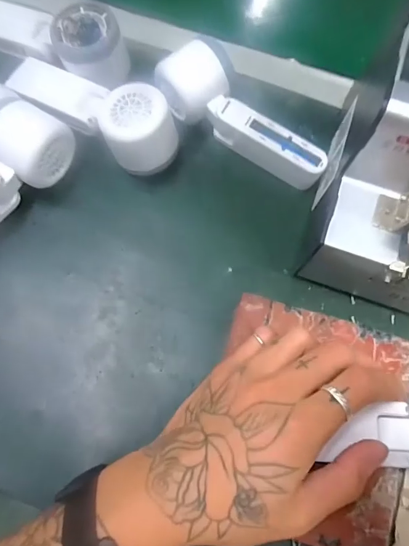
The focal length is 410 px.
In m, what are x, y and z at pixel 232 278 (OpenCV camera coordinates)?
(0.024, 0.004, 0.342)

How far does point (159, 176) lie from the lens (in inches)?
14.55

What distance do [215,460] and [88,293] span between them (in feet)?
0.567

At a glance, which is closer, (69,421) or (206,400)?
(206,400)

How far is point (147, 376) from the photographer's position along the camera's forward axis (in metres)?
0.317

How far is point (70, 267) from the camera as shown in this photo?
34.2cm

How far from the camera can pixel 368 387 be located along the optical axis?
22.2cm

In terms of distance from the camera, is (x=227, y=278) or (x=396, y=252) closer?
(x=396, y=252)

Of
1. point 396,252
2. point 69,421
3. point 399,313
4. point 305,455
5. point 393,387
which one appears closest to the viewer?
point 305,455

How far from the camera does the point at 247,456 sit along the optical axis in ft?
0.697

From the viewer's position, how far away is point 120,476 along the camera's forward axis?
23.3 centimetres

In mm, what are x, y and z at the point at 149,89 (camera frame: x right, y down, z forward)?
(-45, -149, 330)

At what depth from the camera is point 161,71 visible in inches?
13.40

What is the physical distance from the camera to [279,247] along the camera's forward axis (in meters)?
0.350

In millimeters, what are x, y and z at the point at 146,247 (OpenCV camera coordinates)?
(-50, -22, 348)

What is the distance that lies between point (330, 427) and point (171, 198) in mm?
231

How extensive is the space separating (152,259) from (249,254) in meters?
0.082

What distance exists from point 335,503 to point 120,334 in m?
0.188

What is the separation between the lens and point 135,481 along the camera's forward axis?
0.227 m

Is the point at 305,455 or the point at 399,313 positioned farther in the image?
the point at 399,313

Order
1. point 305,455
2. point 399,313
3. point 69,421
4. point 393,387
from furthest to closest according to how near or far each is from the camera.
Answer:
point 399,313 → point 69,421 → point 393,387 → point 305,455

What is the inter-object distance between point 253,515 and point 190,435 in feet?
0.171

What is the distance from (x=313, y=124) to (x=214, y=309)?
19.8 centimetres
